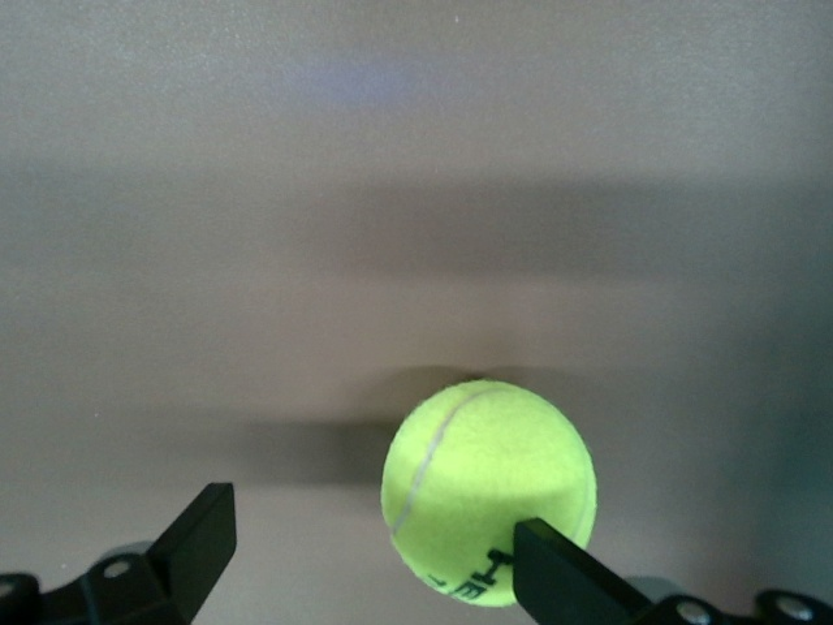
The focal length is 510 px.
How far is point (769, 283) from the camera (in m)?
0.171
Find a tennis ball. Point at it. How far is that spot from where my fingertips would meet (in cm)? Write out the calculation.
Where the fingertips would meet: pixel (386, 498), depth ~ 16.4 cm
Tennis ball: pixel (487, 456), depth ~ 14.1 cm
Ahead = object depth - fingertip depth = 14.1 - 16.4 = -2.3 cm
Right of the fingertips ~ 3.0 cm
Down from the fingertips ~ -2.0 cm
Total distance = sqrt(ahead**2 + right**2 + down**2) = sqrt((-2.3)**2 + 3.0**2 + (-2.0)**2) = 4.3 cm
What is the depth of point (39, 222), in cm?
15.6
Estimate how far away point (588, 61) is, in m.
0.145
